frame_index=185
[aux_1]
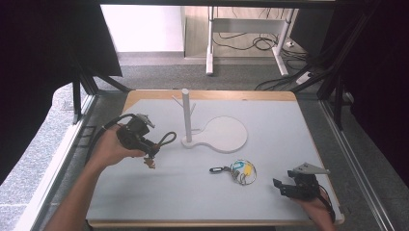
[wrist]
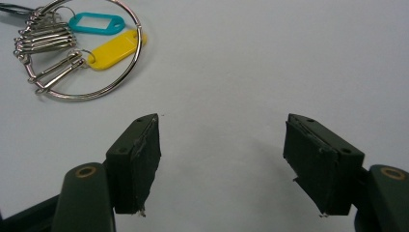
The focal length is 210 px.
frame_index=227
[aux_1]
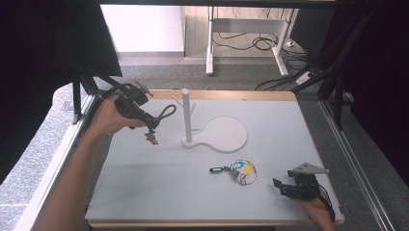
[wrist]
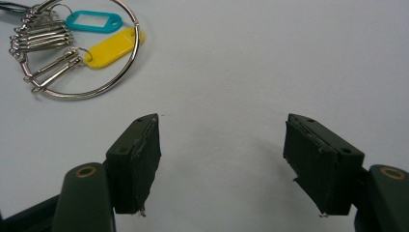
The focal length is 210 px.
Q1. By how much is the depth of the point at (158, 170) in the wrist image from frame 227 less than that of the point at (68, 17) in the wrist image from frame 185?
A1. 6.9 cm

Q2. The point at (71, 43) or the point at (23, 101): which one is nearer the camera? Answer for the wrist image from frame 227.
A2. the point at (23, 101)

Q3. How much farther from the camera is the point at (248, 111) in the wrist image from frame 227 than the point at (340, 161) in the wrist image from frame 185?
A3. 6.7 cm

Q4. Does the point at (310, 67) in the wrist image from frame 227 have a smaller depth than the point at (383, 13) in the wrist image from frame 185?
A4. yes

